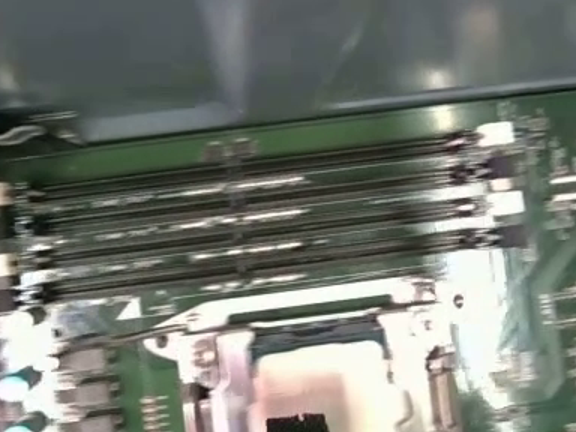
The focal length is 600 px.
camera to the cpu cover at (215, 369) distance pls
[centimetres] 18.0 cm
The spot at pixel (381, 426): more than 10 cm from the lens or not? yes
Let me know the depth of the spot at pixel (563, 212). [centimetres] 19.6 cm
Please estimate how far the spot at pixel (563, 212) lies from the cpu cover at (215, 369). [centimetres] 12.2 cm
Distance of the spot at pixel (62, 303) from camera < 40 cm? yes
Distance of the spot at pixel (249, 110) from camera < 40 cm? yes
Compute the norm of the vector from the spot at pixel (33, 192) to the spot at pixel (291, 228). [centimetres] 8.0 cm
